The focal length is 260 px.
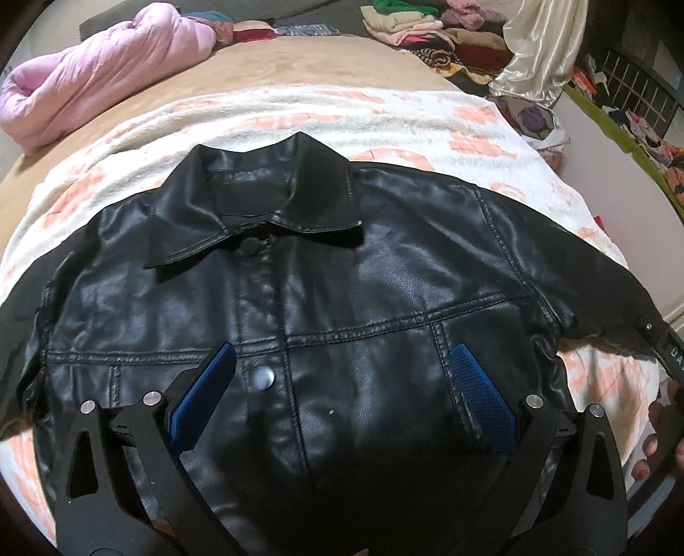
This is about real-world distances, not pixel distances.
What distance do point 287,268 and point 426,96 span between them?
53.1 cm

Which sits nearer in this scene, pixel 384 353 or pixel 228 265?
pixel 384 353

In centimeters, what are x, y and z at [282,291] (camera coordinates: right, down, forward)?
(-3.9, 1.2, 17.5)

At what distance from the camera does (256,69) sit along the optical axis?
0.53m

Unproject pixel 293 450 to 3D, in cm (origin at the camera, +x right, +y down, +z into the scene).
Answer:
(-2.6, 9.7, 11.9)

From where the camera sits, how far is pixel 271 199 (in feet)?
0.68

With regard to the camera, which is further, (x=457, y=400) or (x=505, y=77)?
(x=505, y=77)

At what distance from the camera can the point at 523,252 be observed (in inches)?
7.24

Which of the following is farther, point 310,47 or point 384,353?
point 310,47

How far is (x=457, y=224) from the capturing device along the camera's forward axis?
204 millimetres

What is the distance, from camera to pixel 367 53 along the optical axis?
757 mm

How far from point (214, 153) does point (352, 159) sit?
0.16 m

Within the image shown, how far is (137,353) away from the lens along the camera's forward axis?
0.14 m

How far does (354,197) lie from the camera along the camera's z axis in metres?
0.21

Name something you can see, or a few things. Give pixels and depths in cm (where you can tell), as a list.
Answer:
- pink quilt [94,72]
- black leather jacket [342,278]: 18.4 cm
- cream satin cloth [538,46]
- silver snap button [263,377]: 14.2 cm

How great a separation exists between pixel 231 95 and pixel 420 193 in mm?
392

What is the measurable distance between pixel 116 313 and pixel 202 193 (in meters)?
0.13

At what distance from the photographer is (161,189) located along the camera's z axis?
198 mm
